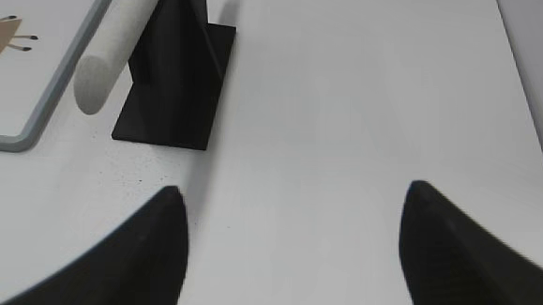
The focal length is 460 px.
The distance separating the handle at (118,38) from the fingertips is 18.6 cm.
